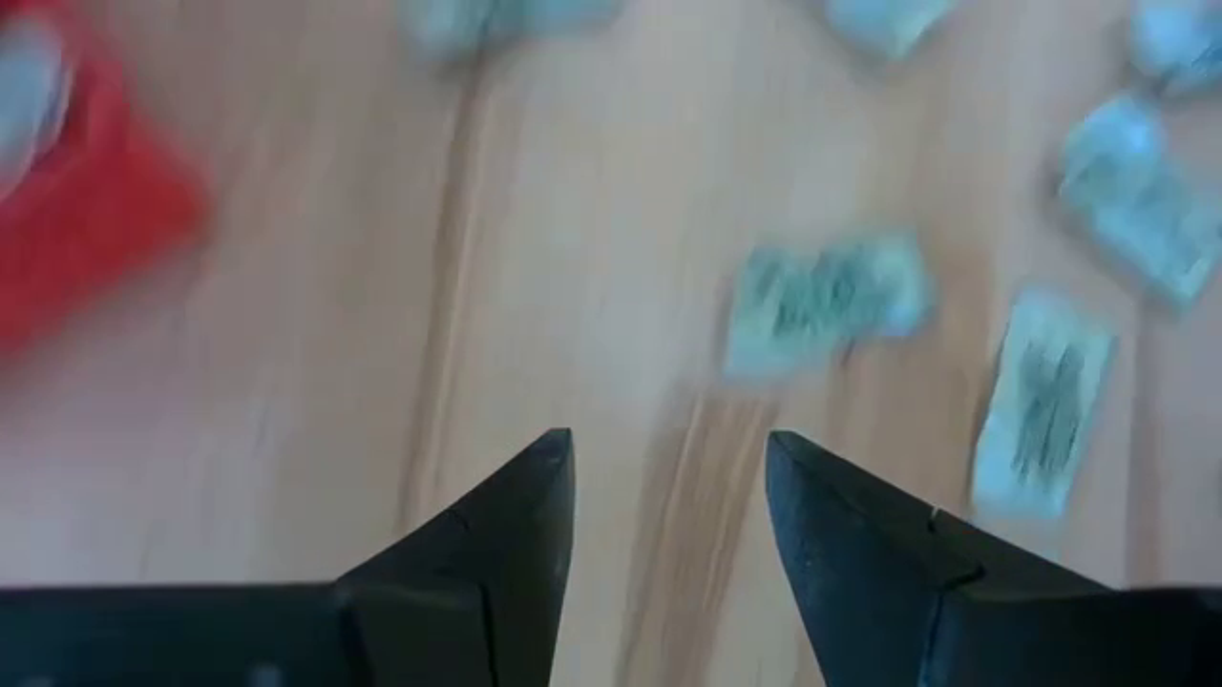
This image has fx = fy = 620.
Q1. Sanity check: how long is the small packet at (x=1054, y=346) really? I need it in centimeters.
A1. 6.0cm.

